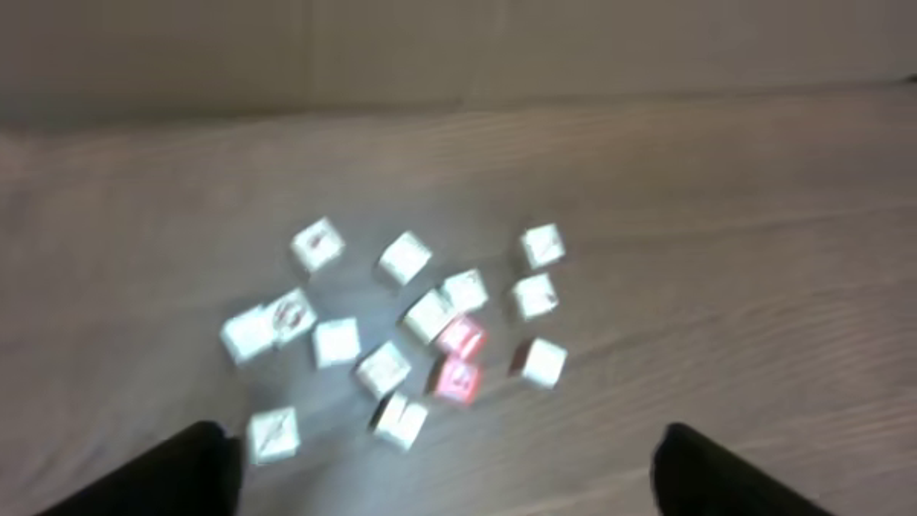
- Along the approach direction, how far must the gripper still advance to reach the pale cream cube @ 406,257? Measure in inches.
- Around 12.1 in.
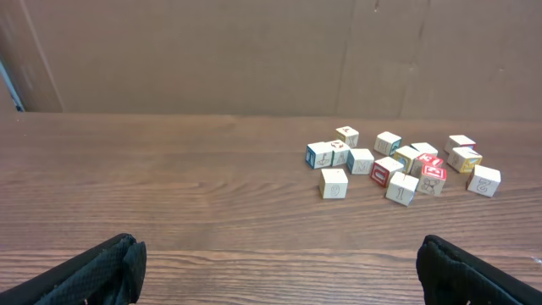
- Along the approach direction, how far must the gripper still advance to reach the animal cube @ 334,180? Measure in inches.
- Around 9.3 in.
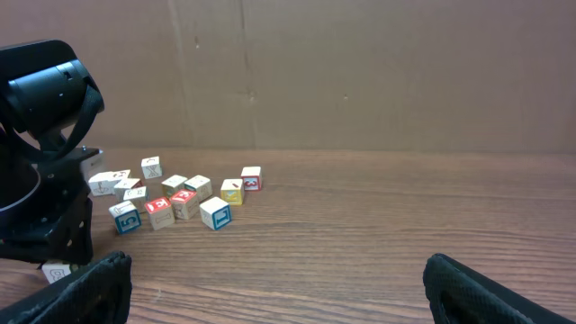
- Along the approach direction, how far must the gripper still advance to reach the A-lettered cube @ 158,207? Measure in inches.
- Around 10.5 in.
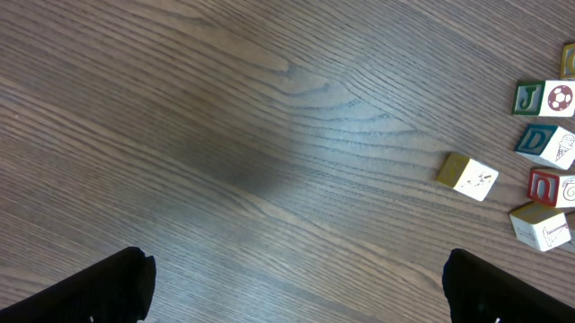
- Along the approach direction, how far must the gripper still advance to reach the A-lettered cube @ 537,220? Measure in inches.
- Around 5.8 in.
